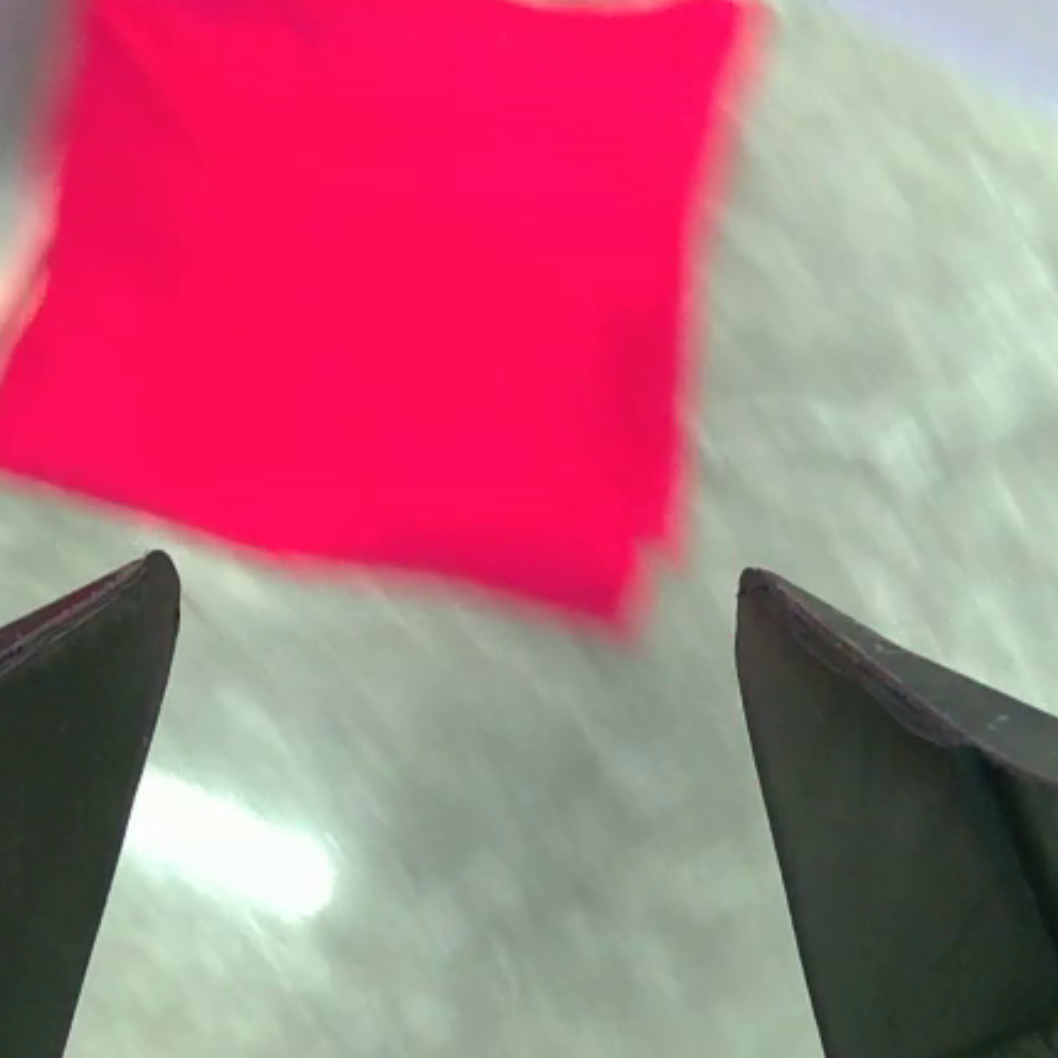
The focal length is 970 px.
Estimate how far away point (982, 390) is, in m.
0.377
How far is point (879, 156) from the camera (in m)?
0.382
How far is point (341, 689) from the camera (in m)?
0.348
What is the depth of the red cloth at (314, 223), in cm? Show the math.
Real size ≈ 24.0 cm
Opposite edges: (59, 169), (686, 303)
Apparent size = √((686 - 59)² + (303 - 169)²) = 641 px
Depth = focal length × real size / apparent size = 970 × 24.0 / 641 = 36.3 cm
